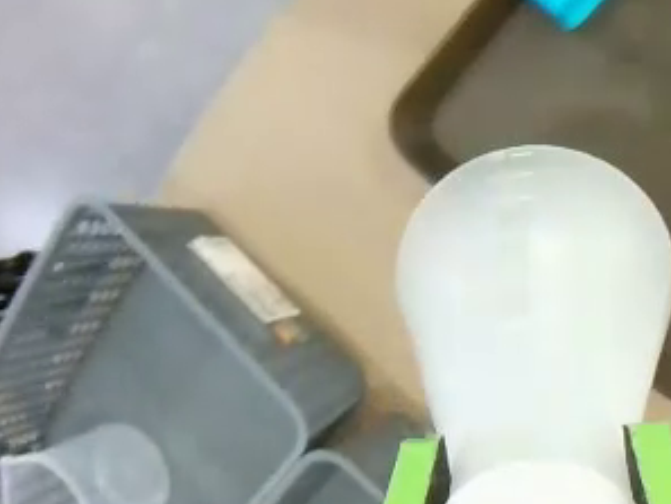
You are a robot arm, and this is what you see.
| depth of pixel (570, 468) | 121 millimeters. |
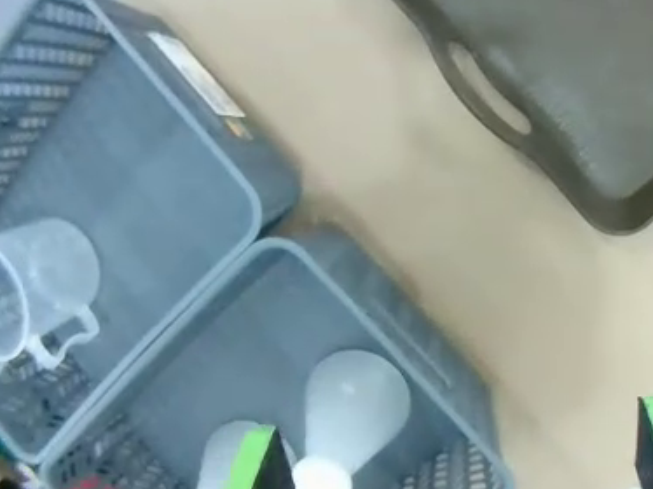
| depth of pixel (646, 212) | 399 millimeters. |
